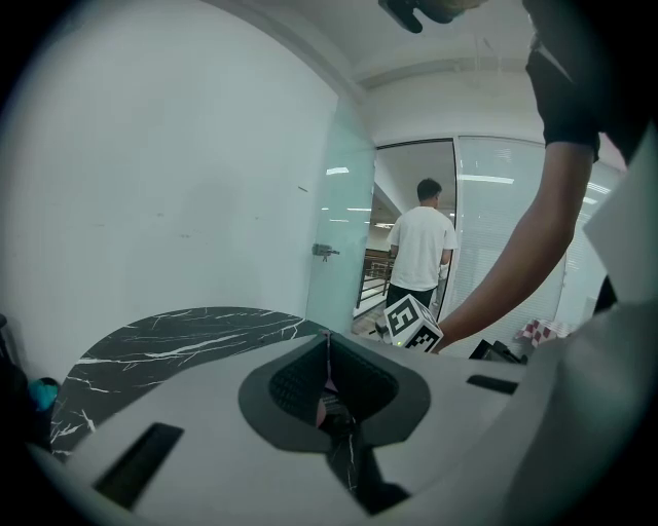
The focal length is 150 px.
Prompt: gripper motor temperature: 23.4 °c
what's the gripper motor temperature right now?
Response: the gripper motor is at 23.4 °c.

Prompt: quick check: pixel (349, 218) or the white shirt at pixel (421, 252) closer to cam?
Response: That's the white shirt at pixel (421, 252).

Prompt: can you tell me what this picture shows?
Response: a fisheye view from a gripper over a dark marbled tabletop, with someone's arm reaching in by a black and white marker cube and a person standing with their back turned near an open glass door.

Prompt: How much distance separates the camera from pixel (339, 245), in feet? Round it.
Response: 4 feet.

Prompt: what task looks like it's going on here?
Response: unclear, maybe handling a gripper

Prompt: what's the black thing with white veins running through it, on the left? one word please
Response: table

